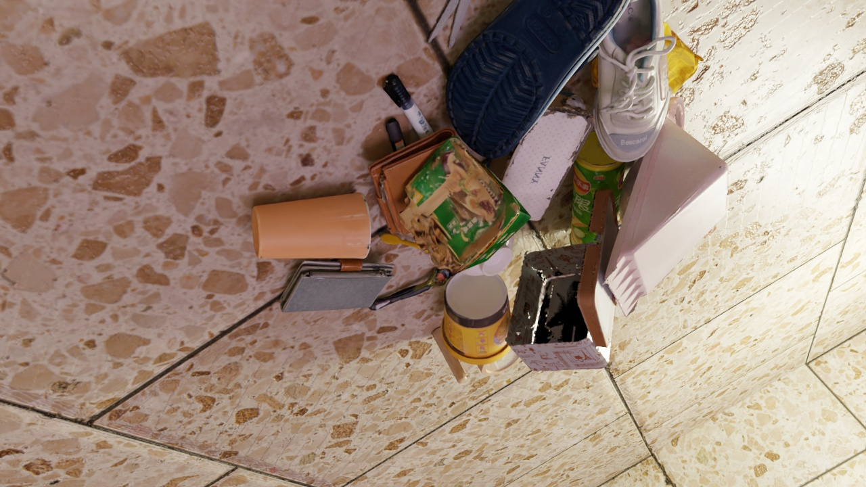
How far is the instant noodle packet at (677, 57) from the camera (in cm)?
75.3
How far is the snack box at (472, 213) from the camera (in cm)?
70.3
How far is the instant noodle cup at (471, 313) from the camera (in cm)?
94.5
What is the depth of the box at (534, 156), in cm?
77.5
